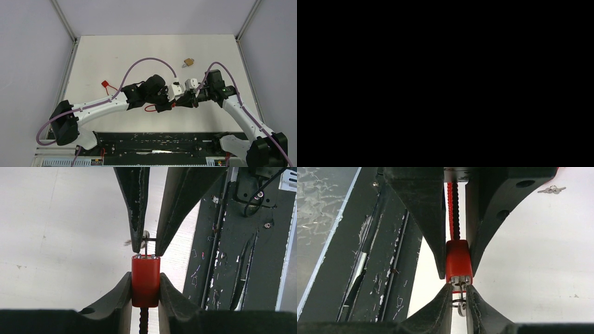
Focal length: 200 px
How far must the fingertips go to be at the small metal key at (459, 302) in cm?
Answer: 1.1
